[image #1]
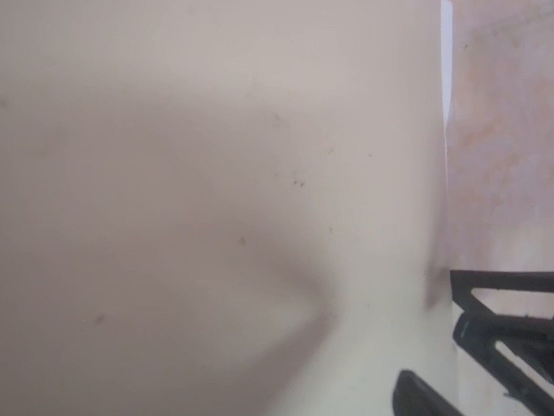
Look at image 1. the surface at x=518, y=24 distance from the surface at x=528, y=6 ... 2.9 centimetres
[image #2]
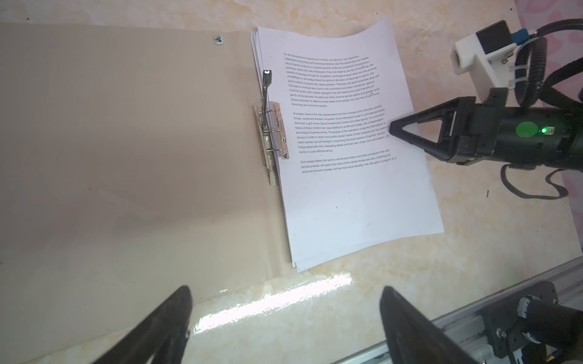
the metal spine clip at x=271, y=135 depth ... 26.1 centimetres
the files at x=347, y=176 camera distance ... 30.0 centimetres
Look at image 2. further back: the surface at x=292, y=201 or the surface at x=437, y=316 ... the surface at x=437, y=316
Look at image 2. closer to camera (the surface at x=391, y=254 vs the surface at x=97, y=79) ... the surface at x=97, y=79
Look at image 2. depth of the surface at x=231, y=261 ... 23.9 centimetres
